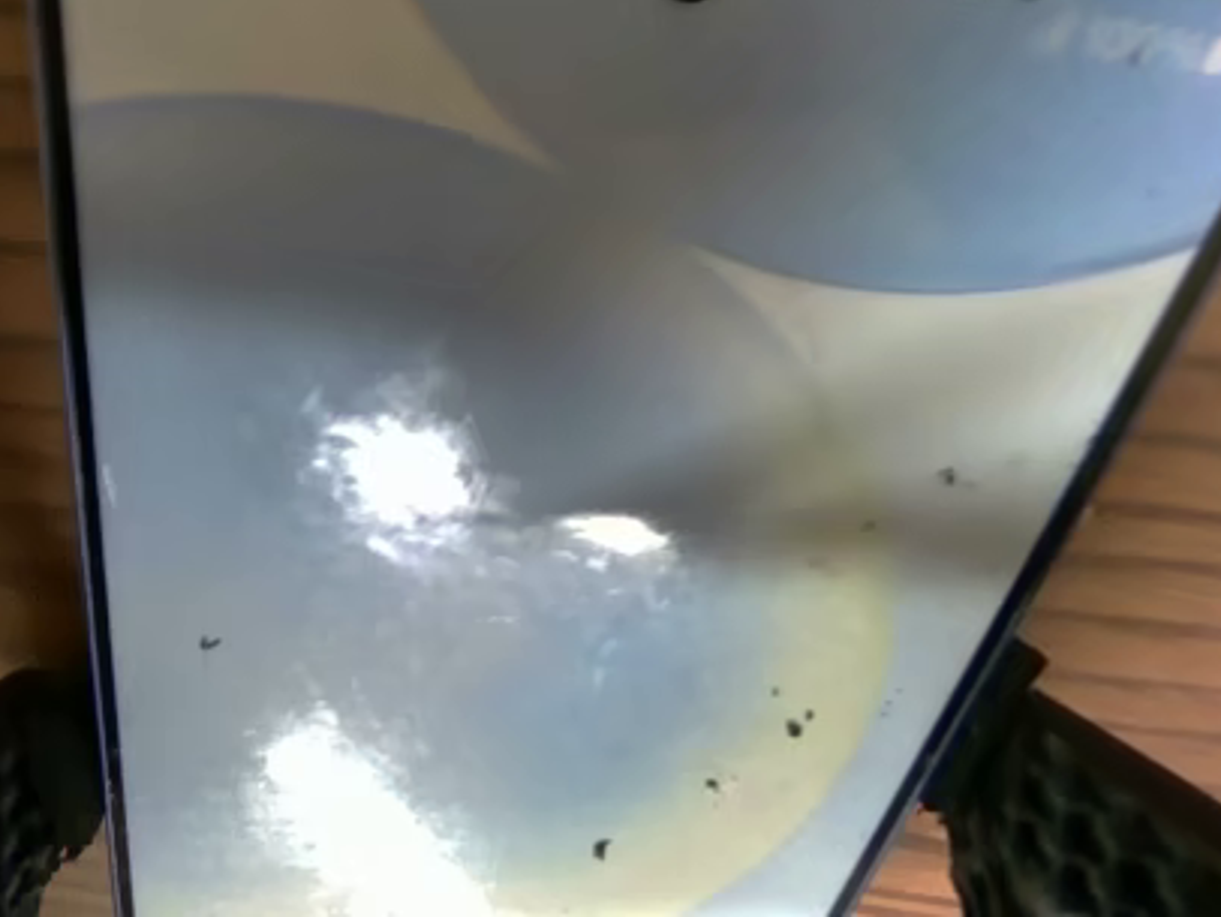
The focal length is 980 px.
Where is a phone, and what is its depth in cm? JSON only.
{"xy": [657, 193], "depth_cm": 6.6}
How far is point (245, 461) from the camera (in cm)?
7.8
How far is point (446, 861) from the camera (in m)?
0.10
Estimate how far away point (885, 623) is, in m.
0.08
